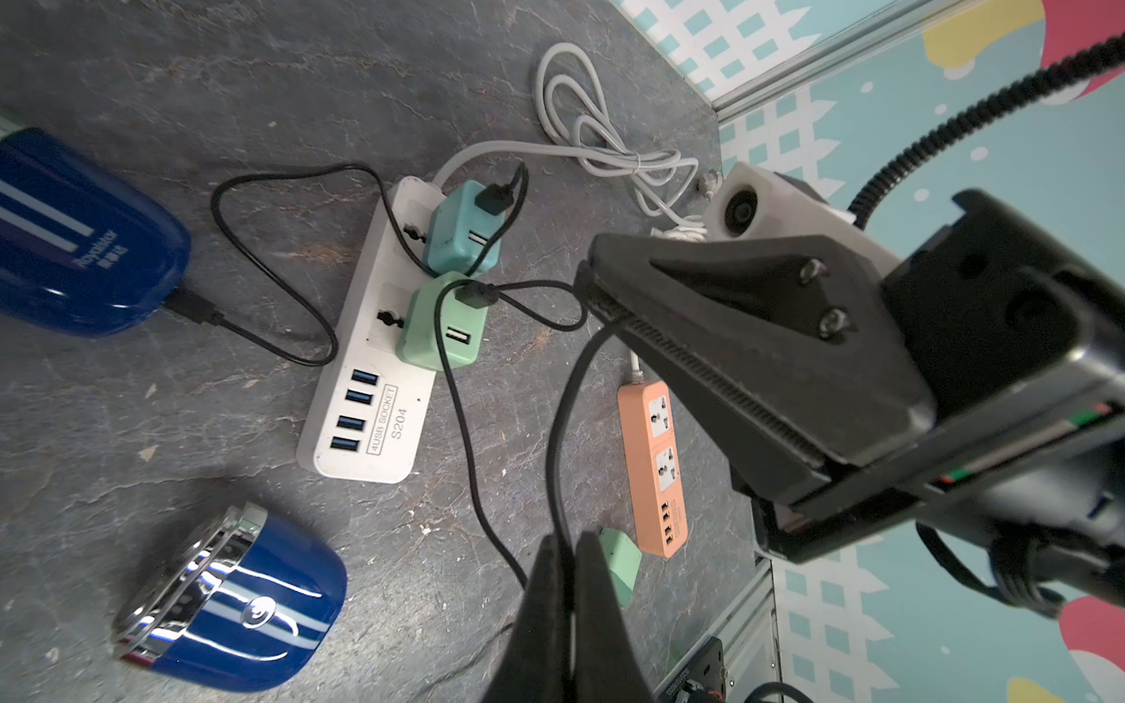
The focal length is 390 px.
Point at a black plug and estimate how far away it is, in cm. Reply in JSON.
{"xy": [478, 294], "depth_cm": 18.5}
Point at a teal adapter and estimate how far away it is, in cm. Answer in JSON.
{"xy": [463, 225], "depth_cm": 19.7}
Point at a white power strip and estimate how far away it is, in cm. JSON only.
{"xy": [361, 433], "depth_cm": 19.5}
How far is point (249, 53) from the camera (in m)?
0.201
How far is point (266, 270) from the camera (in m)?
0.191
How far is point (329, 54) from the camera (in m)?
0.229
